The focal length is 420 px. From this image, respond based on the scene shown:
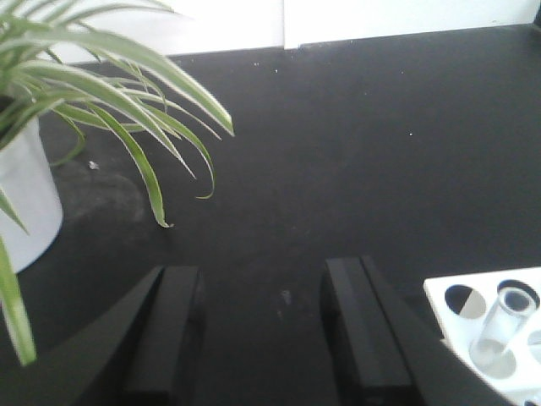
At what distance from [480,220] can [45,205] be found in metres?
0.420

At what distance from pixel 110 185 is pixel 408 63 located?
0.480 m

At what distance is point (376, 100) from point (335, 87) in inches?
2.52

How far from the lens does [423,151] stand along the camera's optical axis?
0.498 m

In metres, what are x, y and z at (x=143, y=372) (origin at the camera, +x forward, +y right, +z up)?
(0.082, -0.023, -0.037)

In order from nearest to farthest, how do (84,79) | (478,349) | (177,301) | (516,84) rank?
(177,301)
(478,349)
(84,79)
(516,84)

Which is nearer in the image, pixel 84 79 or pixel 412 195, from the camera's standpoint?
pixel 84 79

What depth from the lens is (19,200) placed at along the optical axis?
1.166ft

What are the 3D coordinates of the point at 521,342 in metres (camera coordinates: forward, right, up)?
(0.232, 0.144, -0.086)

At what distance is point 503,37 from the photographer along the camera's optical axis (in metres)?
0.705

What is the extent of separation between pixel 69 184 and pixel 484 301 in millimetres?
424

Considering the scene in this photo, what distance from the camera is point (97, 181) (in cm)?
48.0

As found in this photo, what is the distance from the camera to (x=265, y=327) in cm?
34.3

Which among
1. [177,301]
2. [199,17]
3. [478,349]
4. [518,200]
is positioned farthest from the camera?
[199,17]

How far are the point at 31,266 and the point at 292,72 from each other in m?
0.445

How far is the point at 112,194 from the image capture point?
18.27 inches

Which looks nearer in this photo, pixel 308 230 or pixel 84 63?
pixel 308 230

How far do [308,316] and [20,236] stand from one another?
261 mm

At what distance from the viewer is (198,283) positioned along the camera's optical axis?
113 mm

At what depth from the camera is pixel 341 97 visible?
0.590 metres

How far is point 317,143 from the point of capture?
20.35 inches

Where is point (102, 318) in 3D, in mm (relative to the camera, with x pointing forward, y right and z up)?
(92, -34, -29)
